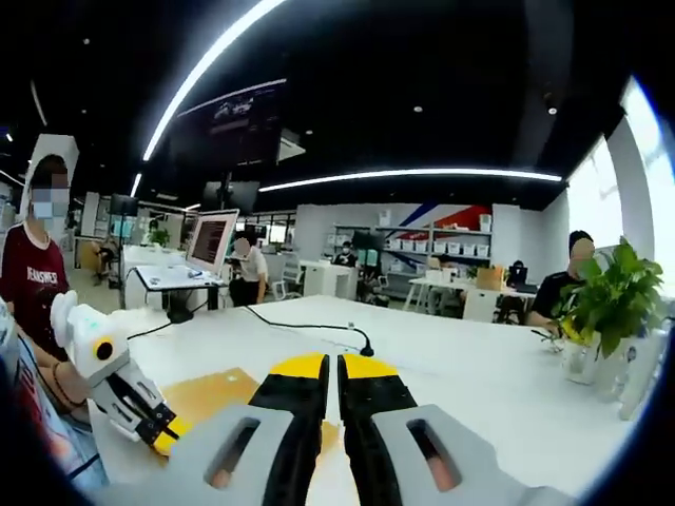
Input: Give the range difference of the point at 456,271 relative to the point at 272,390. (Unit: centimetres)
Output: The gap is 263 centimetres.
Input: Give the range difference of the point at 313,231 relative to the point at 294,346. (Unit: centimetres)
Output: The gap is 532 centimetres.
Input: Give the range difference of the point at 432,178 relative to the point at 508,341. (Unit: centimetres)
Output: The gap is 360 centimetres.
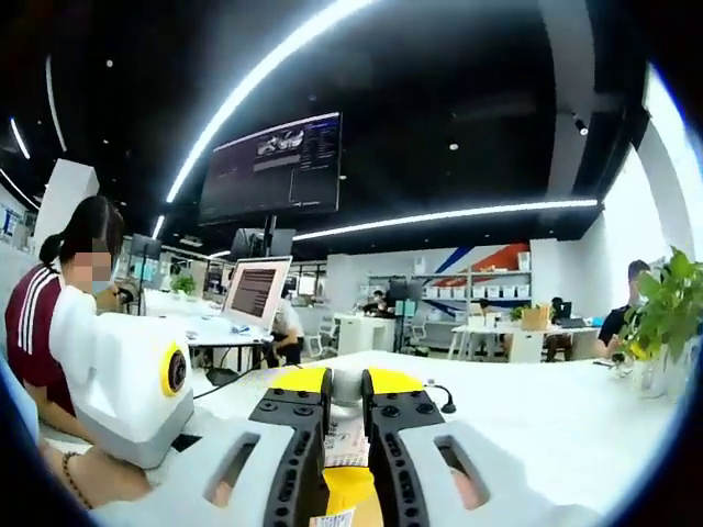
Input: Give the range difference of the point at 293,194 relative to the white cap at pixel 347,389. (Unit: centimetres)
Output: The gap is 57 centimetres.
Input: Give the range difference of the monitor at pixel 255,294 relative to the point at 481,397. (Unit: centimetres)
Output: The gap is 23 centimetres.
